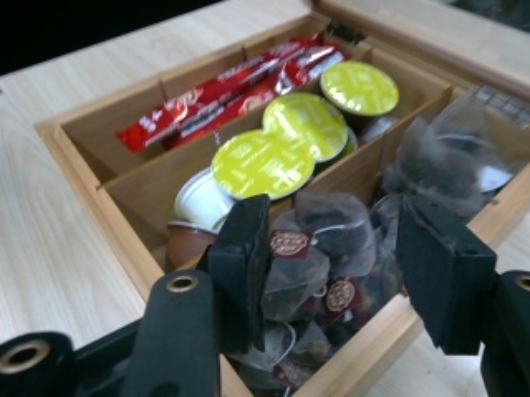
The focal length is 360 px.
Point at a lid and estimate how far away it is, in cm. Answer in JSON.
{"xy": [262, 162], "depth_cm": 18.2}
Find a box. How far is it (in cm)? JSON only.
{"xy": [126, 184], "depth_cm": 18.9}
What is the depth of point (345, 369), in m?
0.125
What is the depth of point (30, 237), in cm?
25.3
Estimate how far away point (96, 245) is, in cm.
24.9
